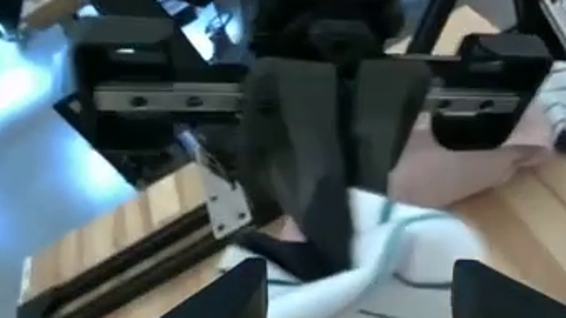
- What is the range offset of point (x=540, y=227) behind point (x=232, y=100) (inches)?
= 11.0
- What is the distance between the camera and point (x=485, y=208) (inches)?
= 21.0
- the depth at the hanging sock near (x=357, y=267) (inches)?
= 6.1
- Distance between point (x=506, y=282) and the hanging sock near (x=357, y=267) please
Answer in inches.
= 2.8
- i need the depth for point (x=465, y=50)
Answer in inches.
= 8.8
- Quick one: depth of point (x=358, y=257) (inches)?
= 6.2
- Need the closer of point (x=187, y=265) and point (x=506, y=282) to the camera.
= point (x=506, y=282)
